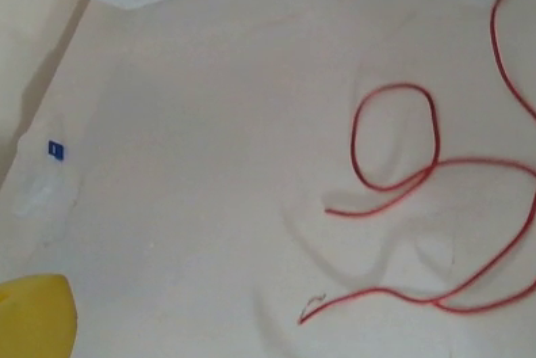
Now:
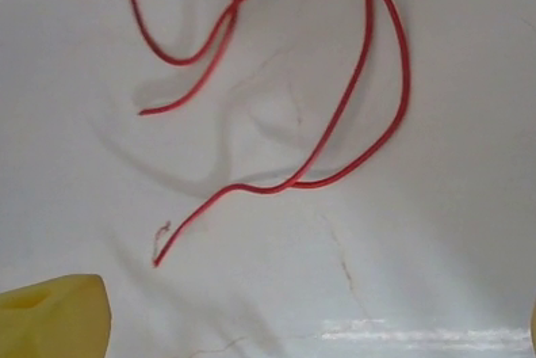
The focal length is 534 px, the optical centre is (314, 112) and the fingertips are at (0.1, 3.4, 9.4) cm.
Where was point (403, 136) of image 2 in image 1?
[532, 301]
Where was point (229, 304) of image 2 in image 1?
out of view
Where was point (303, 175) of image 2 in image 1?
[444, 301]
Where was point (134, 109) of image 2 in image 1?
[321, 206]
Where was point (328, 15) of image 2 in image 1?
[502, 198]
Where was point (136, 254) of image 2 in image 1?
[273, 312]
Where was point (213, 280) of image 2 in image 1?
[333, 356]
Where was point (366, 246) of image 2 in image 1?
out of view
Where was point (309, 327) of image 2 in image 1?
out of view
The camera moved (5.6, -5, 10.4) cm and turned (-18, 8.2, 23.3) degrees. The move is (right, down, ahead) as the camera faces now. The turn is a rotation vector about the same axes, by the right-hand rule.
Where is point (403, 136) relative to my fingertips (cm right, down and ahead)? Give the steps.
Match in image 1: (532, 301)
Lens distortion: small
Without the rotation = (532, 301) rotated by (18, -8.2, -23.3) degrees = (462, 48)
Shift in y = 48 − 136 = -88 px
Pixels from centre = 48 − 112 = -64 px
Depth = (focal length × move down − pixels from centre × move ahead) ÷ shift = (534 × (-5) − (-64) × 10.4) ÷ (-88) = (-2670 − (-665.6)) ÷ (-88) = -2004.4 ÷ (-88) = 22.8 cm
Right of the camera = (x − centre x) × depth ÷ focal length = (403 − 314) × 22.8 ÷ 534 = 3.8 cm
Down from the camera = (y − centre y) × depth ÷ focal length = (136 − 112) × 22.8 ÷ 534 = 1.0 cm
Offset = (right, down, depth) − fingertips = (3.8, 1.0, 22.8) − (0.1, 3.4, 9.4) = (3.7, -2.4, 13.4) cm
Would the fingertips close on that exact spot? no
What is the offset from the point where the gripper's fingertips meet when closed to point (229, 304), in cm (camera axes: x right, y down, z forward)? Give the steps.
Match in image 1: out of view, so can't triangulate
Depth ≈ 28.7 cm
Right of the camera = (x − centre x) × depth ÷ focal length = (229 − 314) × 28.7 ÷ 534 = -4.6 cm
Down from the camera = (y − centre y) × depth ÷ focal length = (304 − 112) × 28.7 ÷ 534 = 10.3 cm
Offset = (right, down, depth) − fingertips = (-4.6, 10.3, 28.7) − (0.1, 3.4, 9.4) = (-4.7, 6.9, 19.3) cm
Would the fingertips close on that exact spot? no
